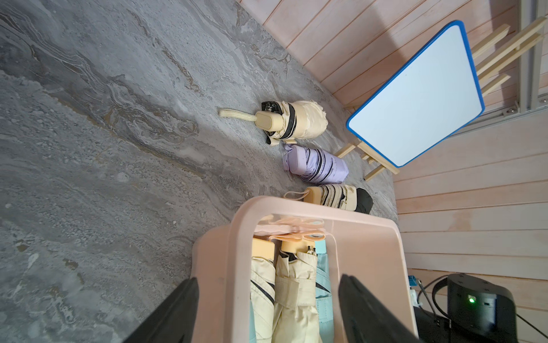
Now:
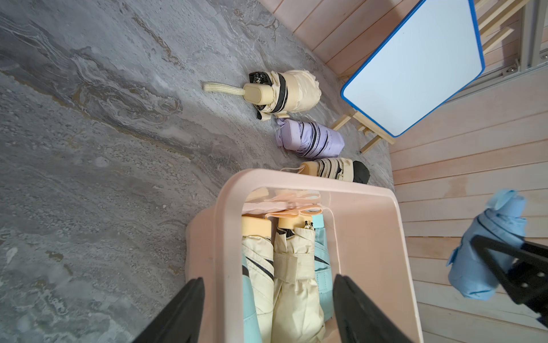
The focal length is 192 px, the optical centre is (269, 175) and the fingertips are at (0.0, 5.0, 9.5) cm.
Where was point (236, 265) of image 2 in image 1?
[245, 288]
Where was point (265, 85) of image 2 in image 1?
[275, 114]
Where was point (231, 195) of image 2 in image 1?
[244, 220]
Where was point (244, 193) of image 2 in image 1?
[256, 218]
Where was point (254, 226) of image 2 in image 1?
[258, 248]
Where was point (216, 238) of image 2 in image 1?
[228, 259]
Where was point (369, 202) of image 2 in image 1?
[371, 232]
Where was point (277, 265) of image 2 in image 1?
[278, 289]
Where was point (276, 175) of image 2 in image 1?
[285, 202]
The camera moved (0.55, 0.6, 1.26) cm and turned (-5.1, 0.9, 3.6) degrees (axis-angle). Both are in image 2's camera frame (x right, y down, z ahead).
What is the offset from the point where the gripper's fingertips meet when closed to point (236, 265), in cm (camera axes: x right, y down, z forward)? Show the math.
Match in image 1: (245, 288)
Lens distortion: small
Corrected for the turn = (245, 288) rotated by (5.1, -0.9, -3.6) degrees = (249, 268)
Disparity in x = 249 - 236 = 13 px
Pixels from centre = 249 - 269 = -20 px
Depth = (focal length · move right - pixels from centre · move ahead) / disparity = (192 · 0.55 - (-20) · 1.26) / 13 = (105.6 - (-25.2)) / 13 = 130.8 / 13 = 10.1 cm
Right of the camera ≈ -1.7 cm
Down from the camera ≈ 4.4 cm
Offset = (right, down, depth) - fingertips = (-1.7, 4.4, 10.1) - (0.0, 5.0, 9.5) = (-1.7, -0.6, 0.6) cm
Between the fingers? maybe
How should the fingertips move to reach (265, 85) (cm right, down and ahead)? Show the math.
Match in image 1: (275, 114)
Lens distortion: small
Corrected for the turn = (275, 114) rotated by (5.1, -0.9, -3.6) degrees = (268, 94)
Disparity in y = 94 - 85 = 9 px, too small to triangulate
Depth ≈ 28.9 cm
Right of the camera ≈ -0.6 cm
Down from the camera ≈ -12.6 cm
Offset = (right, down, depth) - fingertips = (-0.6, -12.6, 28.9) - (0.0, 5.0, 9.5) = (-0.6, -17.6, 19.4) cm
Between the fingers? no
